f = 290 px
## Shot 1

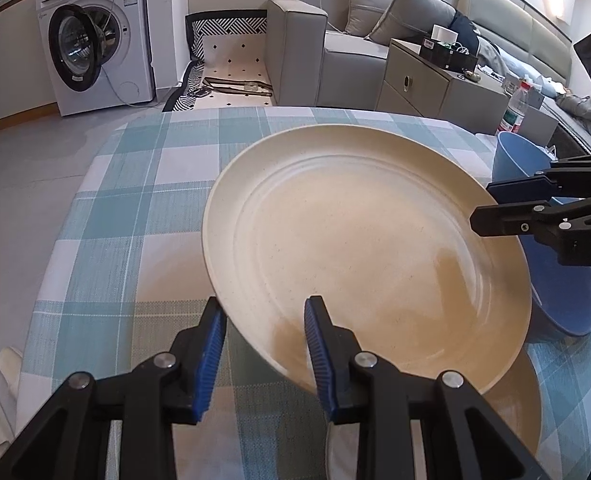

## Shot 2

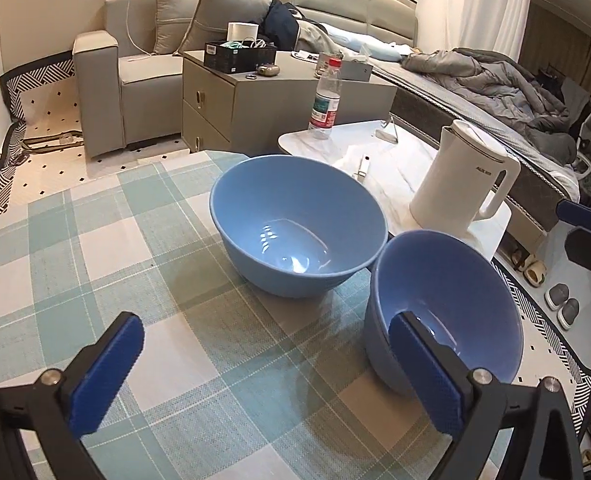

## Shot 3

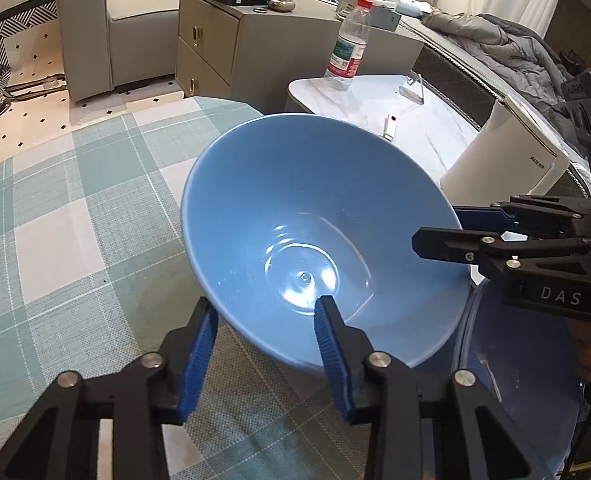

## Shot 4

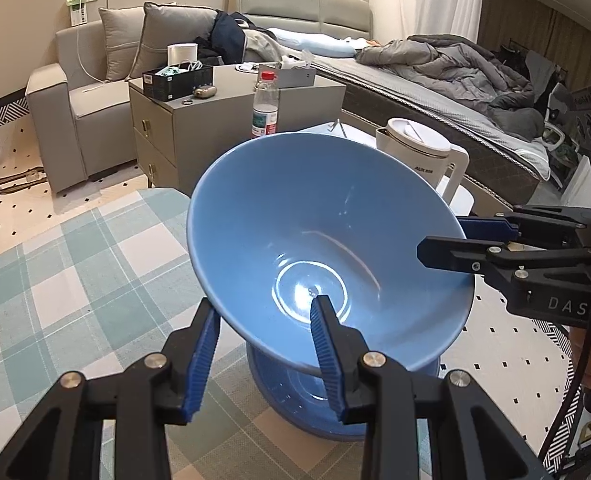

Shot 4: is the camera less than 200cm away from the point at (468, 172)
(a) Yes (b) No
a

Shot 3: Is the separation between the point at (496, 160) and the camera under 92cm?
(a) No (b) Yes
b

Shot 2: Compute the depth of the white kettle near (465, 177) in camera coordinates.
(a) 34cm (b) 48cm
b

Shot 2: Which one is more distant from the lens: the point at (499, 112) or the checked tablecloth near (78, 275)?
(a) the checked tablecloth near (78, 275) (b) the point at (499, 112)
b

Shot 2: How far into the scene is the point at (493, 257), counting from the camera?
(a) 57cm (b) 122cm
b

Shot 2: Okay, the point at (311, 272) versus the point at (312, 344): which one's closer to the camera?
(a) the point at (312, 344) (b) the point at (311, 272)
a

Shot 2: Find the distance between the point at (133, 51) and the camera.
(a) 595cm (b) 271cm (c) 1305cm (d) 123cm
d

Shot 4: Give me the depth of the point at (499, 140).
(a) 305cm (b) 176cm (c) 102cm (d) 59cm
c

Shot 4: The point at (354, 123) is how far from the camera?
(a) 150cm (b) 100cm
a

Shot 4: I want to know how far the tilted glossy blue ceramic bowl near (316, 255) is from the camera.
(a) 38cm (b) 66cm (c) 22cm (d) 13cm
c

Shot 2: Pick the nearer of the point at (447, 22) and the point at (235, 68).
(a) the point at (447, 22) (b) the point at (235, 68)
b

